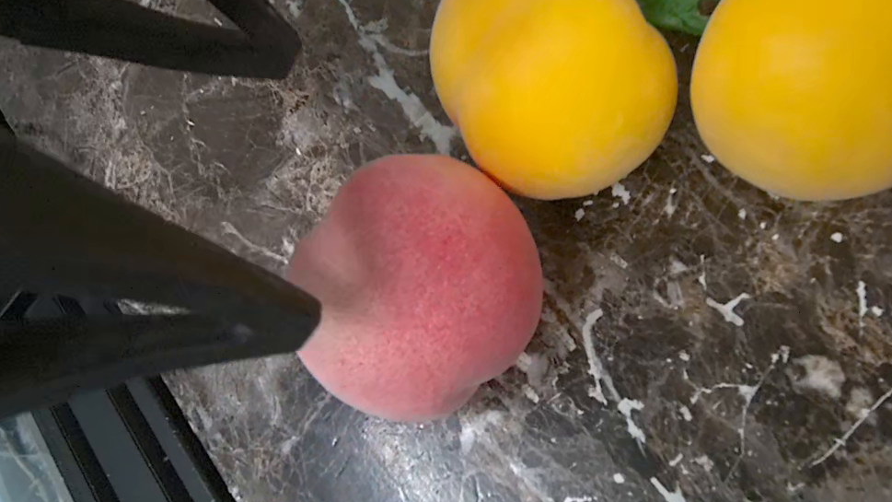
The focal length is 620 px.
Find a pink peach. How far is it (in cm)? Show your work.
Position in the image: (425, 285)
Endpoints: (335, 396), (497, 184)
Size in the image = √((497 − 335)² + (396 − 184)²) = 267 px
Physical size ≈ 7.9 cm
Depth = focal length × physical size / size in the image = 620 × 7.9 / 267 = 18.3 cm
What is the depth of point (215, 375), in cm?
27.7
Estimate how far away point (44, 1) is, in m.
0.170
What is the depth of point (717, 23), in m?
0.170
